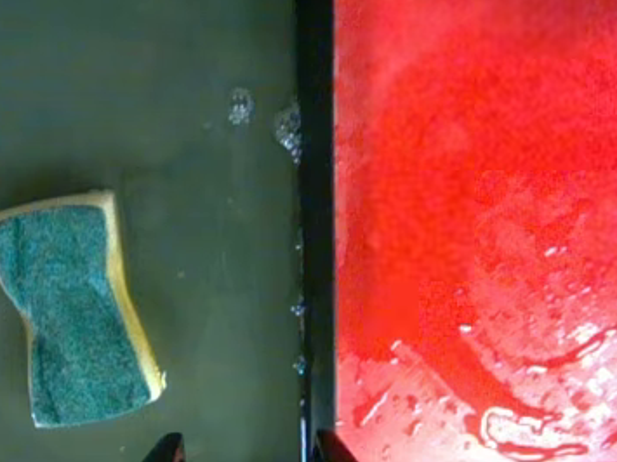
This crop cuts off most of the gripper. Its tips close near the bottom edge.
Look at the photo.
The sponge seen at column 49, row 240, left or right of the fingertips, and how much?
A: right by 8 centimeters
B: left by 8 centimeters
B
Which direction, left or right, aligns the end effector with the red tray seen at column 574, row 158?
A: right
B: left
A
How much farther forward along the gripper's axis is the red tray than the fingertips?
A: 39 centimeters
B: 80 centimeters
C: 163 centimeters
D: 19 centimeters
D
